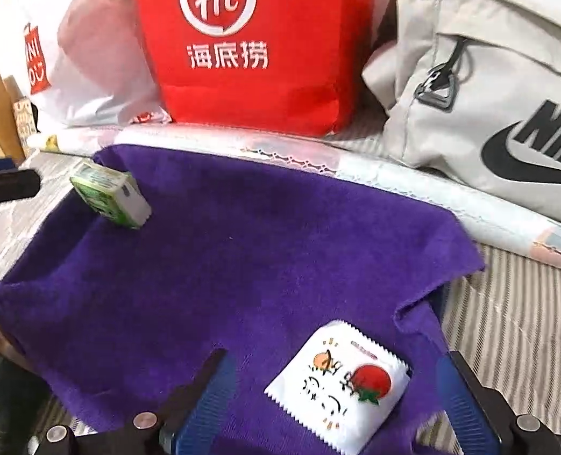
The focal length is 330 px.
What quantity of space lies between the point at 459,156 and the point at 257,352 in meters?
0.204

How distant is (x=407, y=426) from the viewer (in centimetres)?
12.0

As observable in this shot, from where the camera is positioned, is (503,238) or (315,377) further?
(503,238)

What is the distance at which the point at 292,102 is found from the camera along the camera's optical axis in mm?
305

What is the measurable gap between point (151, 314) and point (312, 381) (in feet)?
0.401

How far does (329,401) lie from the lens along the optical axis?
16.2cm

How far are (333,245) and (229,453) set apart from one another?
155mm

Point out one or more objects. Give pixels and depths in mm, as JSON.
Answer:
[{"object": "green tissue pack", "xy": [111, 193], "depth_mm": 236}, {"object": "red paper bag", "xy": [250, 21], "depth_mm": 256}, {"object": "beige Nike pouch", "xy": [535, 118], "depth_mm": 178}, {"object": "purple towel", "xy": [223, 290], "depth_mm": 225}]

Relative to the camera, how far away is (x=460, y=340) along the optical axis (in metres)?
0.185

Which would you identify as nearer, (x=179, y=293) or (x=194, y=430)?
(x=194, y=430)

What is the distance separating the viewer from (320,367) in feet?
0.575

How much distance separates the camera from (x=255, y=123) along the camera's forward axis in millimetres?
340

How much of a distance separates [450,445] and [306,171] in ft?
0.695

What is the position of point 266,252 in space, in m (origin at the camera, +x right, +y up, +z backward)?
(-0.010, -0.018, -0.241)

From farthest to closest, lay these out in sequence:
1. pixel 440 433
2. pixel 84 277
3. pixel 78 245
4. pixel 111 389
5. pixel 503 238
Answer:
pixel 78 245 > pixel 84 277 > pixel 503 238 > pixel 111 389 > pixel 440 433

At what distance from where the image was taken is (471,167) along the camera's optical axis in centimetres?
22.3

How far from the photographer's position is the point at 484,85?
0.637 feet

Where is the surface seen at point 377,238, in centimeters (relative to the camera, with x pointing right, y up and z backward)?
(6.7, -0.7, -22.5)
